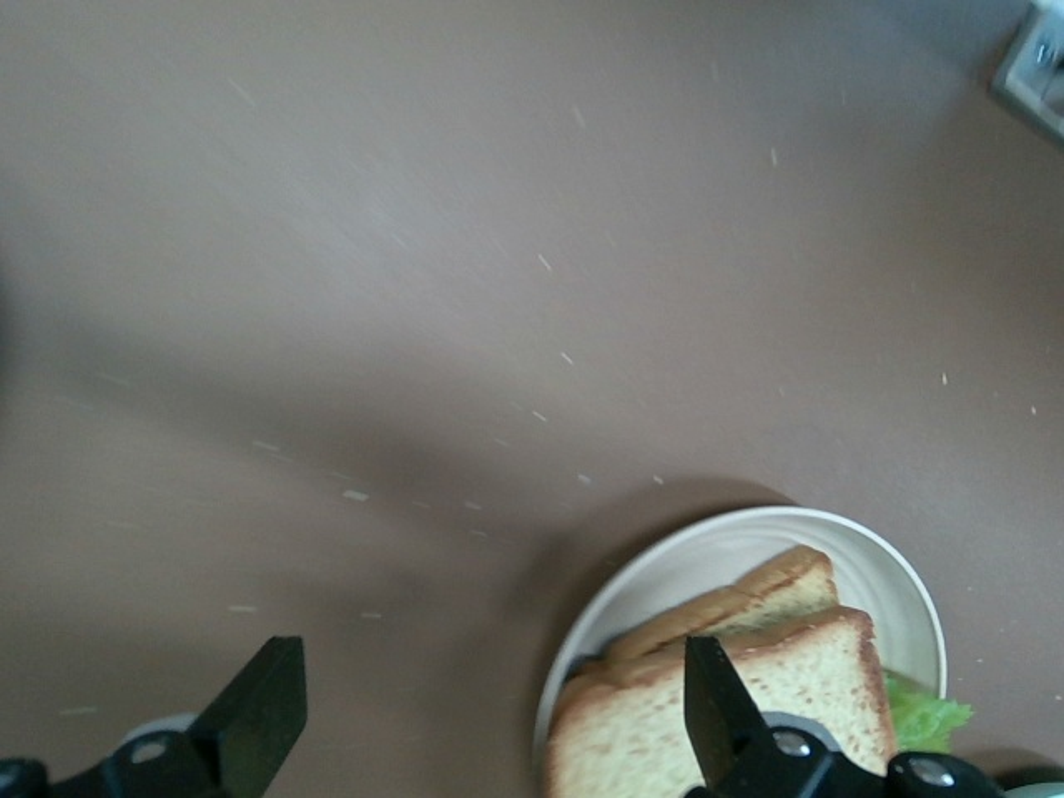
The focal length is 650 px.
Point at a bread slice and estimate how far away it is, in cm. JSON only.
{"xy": [792, 586], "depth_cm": 28.7}
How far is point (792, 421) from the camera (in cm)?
30.1
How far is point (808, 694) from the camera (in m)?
0.28
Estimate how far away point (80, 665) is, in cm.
25.1
